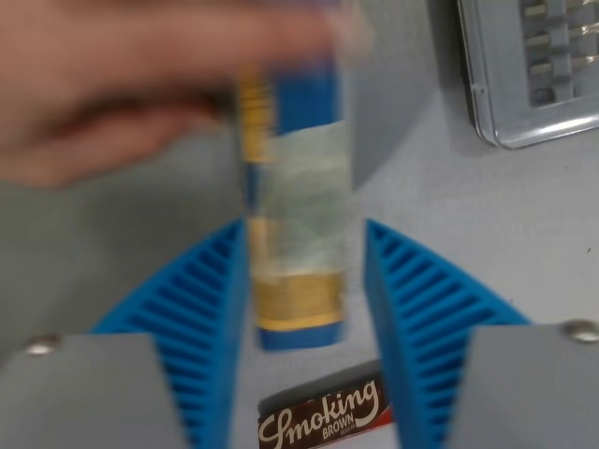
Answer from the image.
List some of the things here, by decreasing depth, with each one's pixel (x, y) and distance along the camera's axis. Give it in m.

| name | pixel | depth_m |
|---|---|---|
| brown rolling paper pack | [335, 416] | 0.257 |
| clear plastic case | [533, 65] | 0.197 |
| metal screwdriver bit | [581, 62] | 0.196 |
| metal screwdriver bit | [542, 39] | 0.195 |

